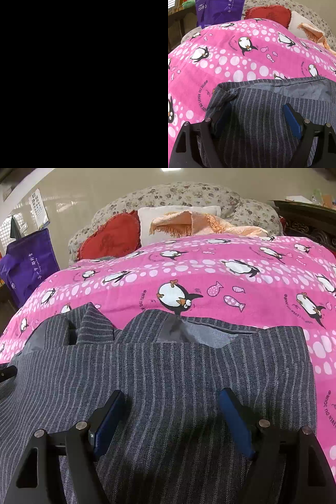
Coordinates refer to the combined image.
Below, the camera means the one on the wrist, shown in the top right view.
<question>I'd like the distance from the camera to the striped jacket at pixel (265,110). Answer in metres. No need to be exact. Return JSON.</question>
<answer>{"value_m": 0.11}</answer>
<question>I'd like the distance from the camera to the surface at (235,40). Answer in metres. No need to be exact. Return JSON.</question>
<answer>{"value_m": 0.18}</answer>
<question>I'd like the distance from the camera to the pink bedspread at pixel (232,56). Answer in metres. No need to be exact. Return JSON.</question>
<answer>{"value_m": 0.16}</answer>
<question>I'd like the distance from the camera to the surface at (258,47). Answer in metres. No need to be exact. Return JSON.</question>
<answer>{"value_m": 0.18}</answer>
